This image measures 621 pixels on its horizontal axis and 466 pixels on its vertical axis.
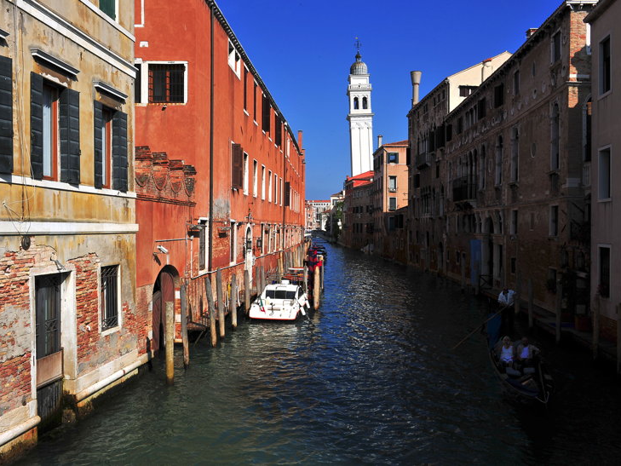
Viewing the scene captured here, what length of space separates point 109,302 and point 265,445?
3.80 meters

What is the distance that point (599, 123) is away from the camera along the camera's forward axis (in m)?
13.4

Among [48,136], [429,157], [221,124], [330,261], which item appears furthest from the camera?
[330,261]

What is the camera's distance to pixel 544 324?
51.2 ft

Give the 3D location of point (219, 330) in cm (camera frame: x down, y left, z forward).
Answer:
(277, 260, 1520)

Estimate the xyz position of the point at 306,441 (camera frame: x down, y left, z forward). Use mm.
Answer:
(3390, 70, 8664)

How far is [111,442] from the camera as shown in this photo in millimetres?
8062

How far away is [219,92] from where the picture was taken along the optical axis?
16.6 m

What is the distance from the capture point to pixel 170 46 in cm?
1466

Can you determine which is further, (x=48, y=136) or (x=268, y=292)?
(x=268, y=292)

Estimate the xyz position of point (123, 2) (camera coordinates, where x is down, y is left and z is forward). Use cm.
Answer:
(-424, 346, 980)

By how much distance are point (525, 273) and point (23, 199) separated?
57.8ft

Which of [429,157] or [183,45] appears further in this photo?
[429,157]

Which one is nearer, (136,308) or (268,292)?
(136,308)

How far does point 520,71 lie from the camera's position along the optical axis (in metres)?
20.5

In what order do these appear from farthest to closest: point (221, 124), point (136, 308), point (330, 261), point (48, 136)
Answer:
point (330, 261) → point (221, 124) → point (136, 308) → point (48, 136)

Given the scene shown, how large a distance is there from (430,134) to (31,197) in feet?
106

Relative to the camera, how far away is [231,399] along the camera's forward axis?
10.4 m

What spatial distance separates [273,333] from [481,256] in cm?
1279

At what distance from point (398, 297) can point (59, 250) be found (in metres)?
19.4

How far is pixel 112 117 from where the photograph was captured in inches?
384

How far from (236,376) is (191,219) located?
431 cm

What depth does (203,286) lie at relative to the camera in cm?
1503
